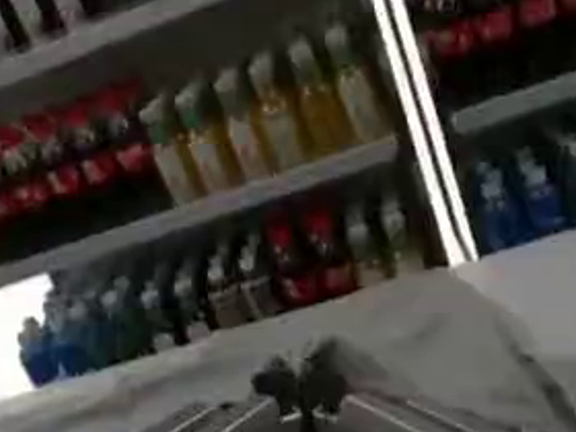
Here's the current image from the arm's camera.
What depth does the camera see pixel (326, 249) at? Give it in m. ~1.263 meters
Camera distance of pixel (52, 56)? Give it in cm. ~124.1 centimeters
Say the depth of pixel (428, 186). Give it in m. ~1.139 meters
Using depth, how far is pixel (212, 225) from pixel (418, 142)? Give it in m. ~0.532 meters
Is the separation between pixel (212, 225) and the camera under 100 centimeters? no
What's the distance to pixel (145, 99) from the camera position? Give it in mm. ~1358 millimeters
